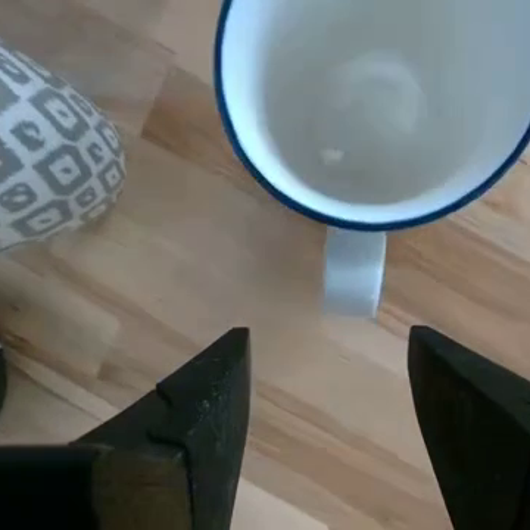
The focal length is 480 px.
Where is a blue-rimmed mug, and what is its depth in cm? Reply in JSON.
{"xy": [382, 89], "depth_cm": 20.3}
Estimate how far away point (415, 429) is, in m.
0.233
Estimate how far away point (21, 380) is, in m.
0.256
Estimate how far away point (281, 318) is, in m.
0.235
